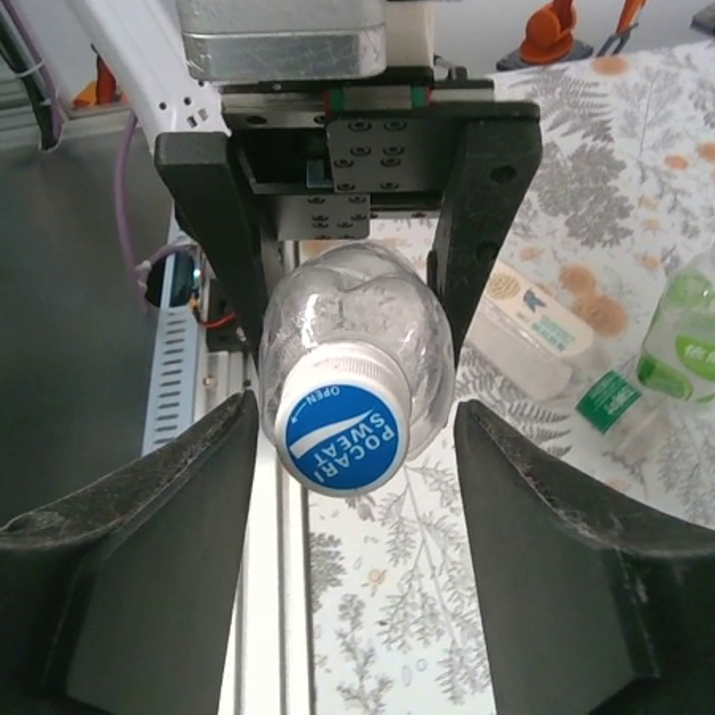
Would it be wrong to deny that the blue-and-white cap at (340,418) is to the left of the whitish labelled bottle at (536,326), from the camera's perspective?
yes

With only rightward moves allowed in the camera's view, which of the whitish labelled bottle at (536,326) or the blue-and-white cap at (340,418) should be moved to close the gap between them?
the blue-and-white cap

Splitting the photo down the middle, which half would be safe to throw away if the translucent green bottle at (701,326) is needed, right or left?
left

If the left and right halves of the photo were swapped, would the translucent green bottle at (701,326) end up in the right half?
no

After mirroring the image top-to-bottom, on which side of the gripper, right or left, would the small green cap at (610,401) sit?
right

